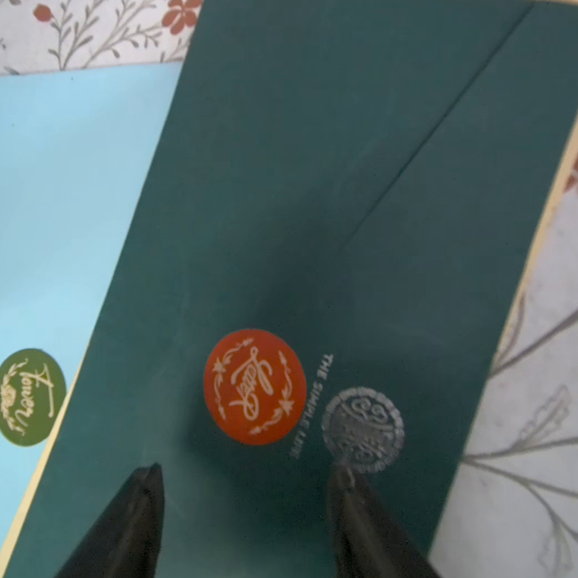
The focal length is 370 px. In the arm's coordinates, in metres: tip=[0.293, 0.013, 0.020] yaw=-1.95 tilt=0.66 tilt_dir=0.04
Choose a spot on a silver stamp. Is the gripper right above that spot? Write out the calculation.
Silver stamp: at (362, 429)
Going straight down, the gripper lands at: (259, 475)
Error right in the image ≈ 0.029 m
Error up in the image ≈ 0.014 m
Image right, in the arm's axes = (cos(yaw), sin(yaw)) = (cos(-1.95), sin(-1.95)) = (-0.370, -0.929)
Image up, in the arm's axes = (-sin(yaw), cos(yaw)) = (0.929, -0.370)
Move = error right * image right + error up * image up = 0.029 * (-0.370, -0.929) + 0.014 * (0.929, -0.370) = (0.002, -0.032) m
New position = tip + move = (0.293, 0.013) + (0.002, -0.032) = (0.295, -0.019) m
Length of the move = sqrt(0.002^2 + (-0.032)^2) = 0.032 m
Lined up (within 0.02 m)? 0.032 >= 0.02, so no
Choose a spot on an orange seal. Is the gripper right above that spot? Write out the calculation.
Orange seal: at (254, 386)
Going straight down, the gripper lands at: (259, 475)
Error right in the image ≈ -0.001 m
Error up in the image ≈ 0.023 m
Image right, in the arm's axes = (cos(yaw), sin(yaw)) = (cos(-1.95), sin(-1.95)) = (-0.370, -0.929)
Image up, in the arm's axes = (-sin(yaw), cos(yaw)) = (0.929, -0.370)
Move = error right * image right + error up * image up = -0.001 * (-0.370, -0.929) + 0.023 * (0.929, -0.370) = (0.022, -0.008) m
New position = tip + move = (0.293, 0.013) + (0.022, -0.008) = (0.315, 0.005) m
Length of the move = sqrt(0.022^2 + (-0.008)^2) = 0.023 m
Lined up (within 0.02 m)? 0.023 >= 0.02, so no
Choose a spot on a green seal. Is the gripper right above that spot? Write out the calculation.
Green seal: at (28, 396)
Going straight down, the gripper lands at: (259, 475)
Error right in the image ≈ -0.086 m
Error up in the image ≈ 0.016 m
Image right, in the arm's axes = (cos(yaw), sin(yaw)) = (cos(-1.95), sin(-1.95)) = (-0.370, -0.929)
Image up, in the arm's axes = (-sin(yaw), cos(yaw)) = (0.929, -0.370)
Move = error right * image right + error up * image up = -0.086 * (-0.370, -0.929) + 0.016 * (0.929, -0.370) = (0.047, 0.074) m
New position = tip + move = (0.293, 0.013) + (0.047, 0.074) = (0.340, 0.087) m
Length of the move = sqrt(0.047^2 + 0.074^2) = 0.088 m
Lined up (within 0.02 m)? 0.088 >= 0.02, so no
